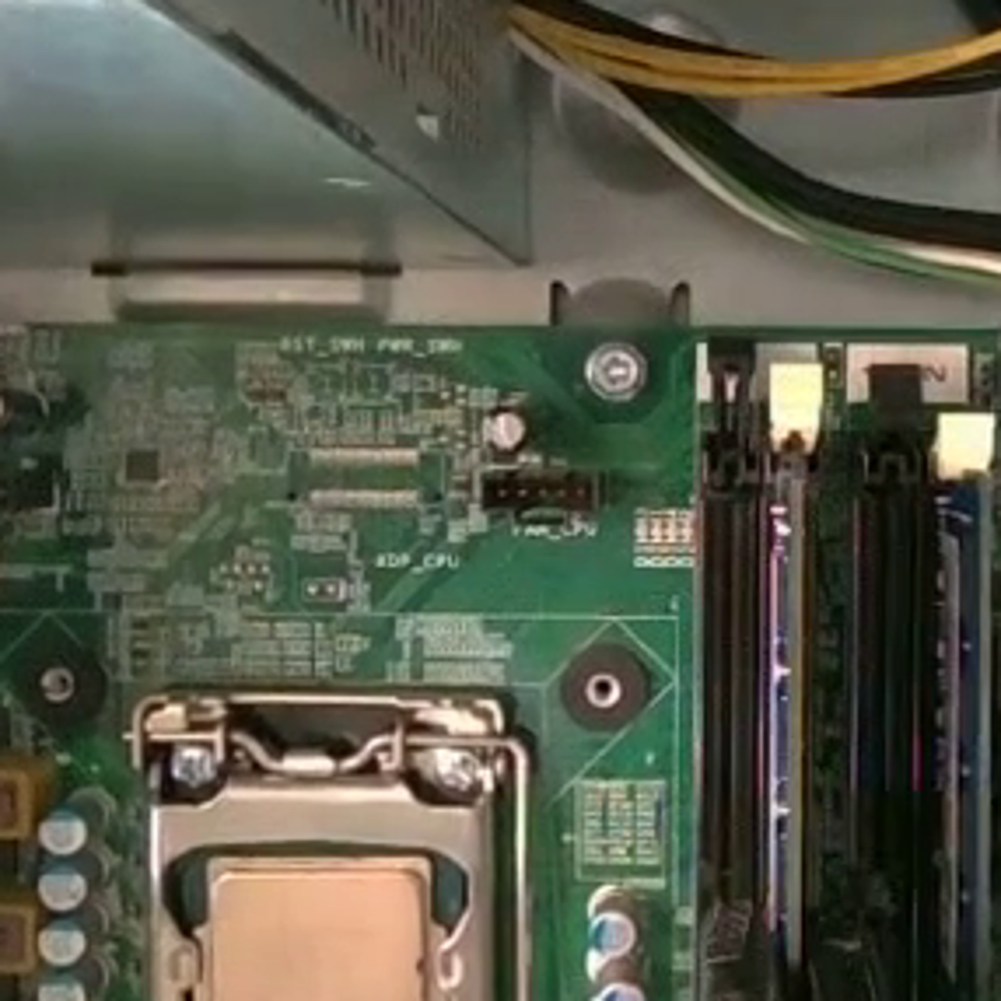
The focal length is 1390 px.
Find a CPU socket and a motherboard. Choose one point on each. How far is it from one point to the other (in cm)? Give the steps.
CPU socket: at (337, 838), depth ≈ 18.4 cm
Motherboard: at (141, 740), depth ≈ 18.4 cm
Difference in the image plane ≈ 2.9 cm
Depth difference = 18.4 - 18.4 = 0.0 cm
Distance = sqrt(difference in the image plane^2 + depth difference^2) = sqrt(2.9^2 + 0.0^2) = 2.9 cm
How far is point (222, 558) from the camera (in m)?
0.189
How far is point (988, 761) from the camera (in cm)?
17.0
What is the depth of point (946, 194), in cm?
19.4
